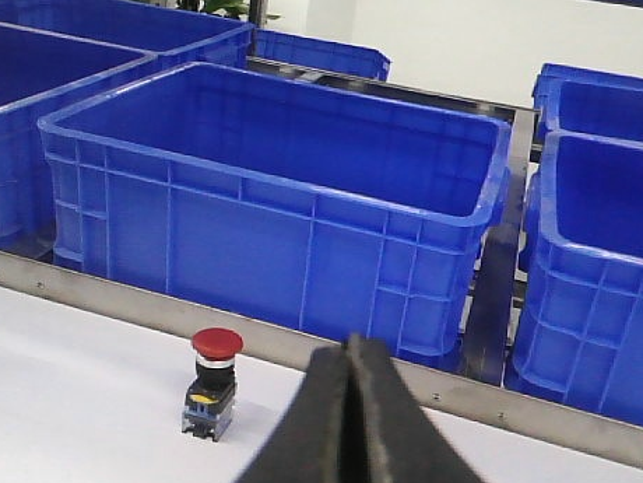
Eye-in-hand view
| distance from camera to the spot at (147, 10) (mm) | 1224 |
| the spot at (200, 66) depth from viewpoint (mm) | 887 |
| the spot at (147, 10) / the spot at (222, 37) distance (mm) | 240 |
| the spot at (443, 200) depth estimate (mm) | 854 |
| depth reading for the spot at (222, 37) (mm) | 1068 |
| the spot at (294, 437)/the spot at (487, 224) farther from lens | spot at (487, 224) |
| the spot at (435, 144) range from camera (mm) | 835 |
